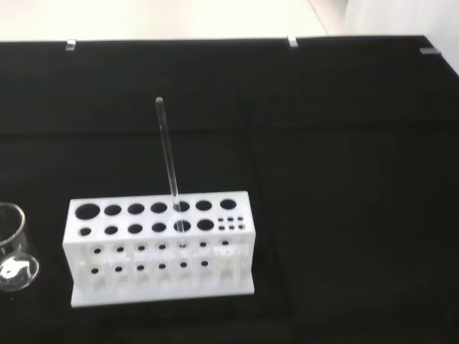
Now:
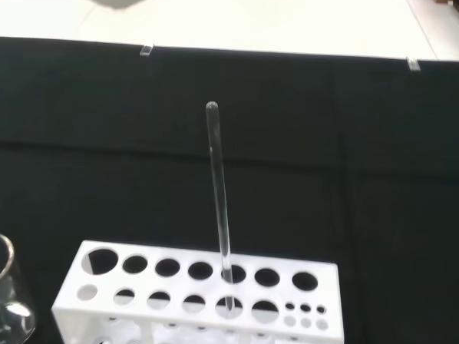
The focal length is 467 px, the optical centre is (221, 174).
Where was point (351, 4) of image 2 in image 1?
out of view
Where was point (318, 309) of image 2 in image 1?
[238, 218]
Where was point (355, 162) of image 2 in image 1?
[255, 123]
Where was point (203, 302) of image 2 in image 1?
[164, 227]
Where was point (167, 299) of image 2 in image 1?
[140, 228]
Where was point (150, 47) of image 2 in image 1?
[73, 43]
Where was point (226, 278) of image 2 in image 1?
[177, 209]
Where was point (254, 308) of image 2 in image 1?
[198, 224]
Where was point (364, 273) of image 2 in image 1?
[267, 199]
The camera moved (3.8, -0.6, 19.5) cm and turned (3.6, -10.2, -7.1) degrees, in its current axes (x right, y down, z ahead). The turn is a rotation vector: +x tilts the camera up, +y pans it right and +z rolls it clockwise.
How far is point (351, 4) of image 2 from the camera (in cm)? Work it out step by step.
Same point in image 1: out of view, so can't triangulate
Depth by eye ≈ 296.7 cm
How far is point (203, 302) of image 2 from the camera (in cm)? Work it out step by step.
Same point in image 1: (164, 227)
Lens distortion: small
Corrected for the turn = (164, 227) rotated by (-3.6, 10.2, 7.1) degrees = (239, 254)
Disparity in y = 254 - 302 = -48 px
Pixels from centre = 254 - 174 = 80 px
Depth = (focal length * move down - pixels from centre * move ahead) / disparity = (467 * (-0.6) - 80 * 19.5) / (-48) = (-280.2 - 1560) / (-48) = -1840.2 / (-48) = 38.3 cm
